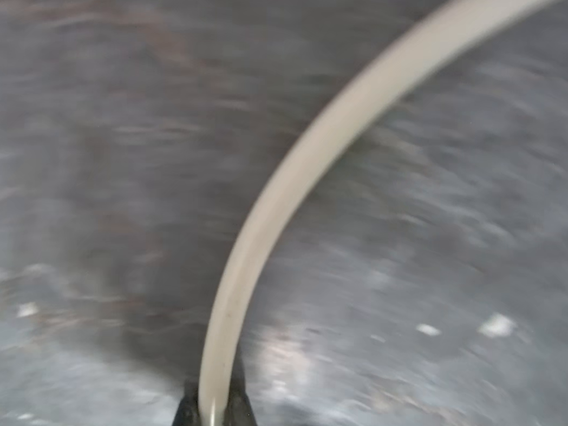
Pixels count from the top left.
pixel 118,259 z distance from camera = 7 centimeters
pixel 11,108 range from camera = 6 centimeters
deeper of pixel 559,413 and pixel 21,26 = pixel 559,413
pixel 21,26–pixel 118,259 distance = 4 centimeters
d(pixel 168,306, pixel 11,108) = 5 centimeters
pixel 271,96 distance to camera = 7 centimeters
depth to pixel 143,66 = 6 centimeters
